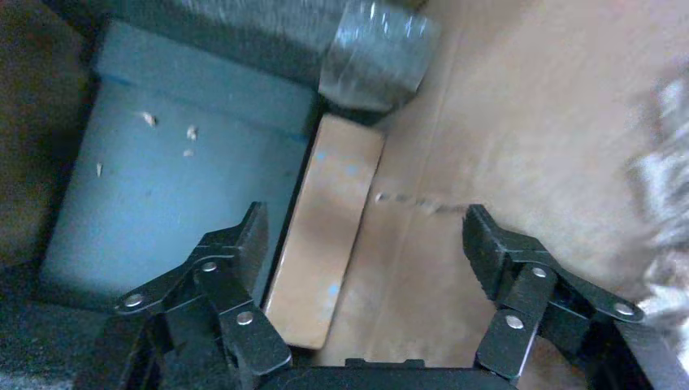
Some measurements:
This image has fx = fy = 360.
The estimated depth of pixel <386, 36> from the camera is 21.8 cm.
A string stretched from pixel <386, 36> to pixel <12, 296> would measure 32.9 cm.
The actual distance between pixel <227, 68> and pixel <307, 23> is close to 9.5 cm.
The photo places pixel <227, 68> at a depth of 27.9 cm.
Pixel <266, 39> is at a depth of 22.9 cm.
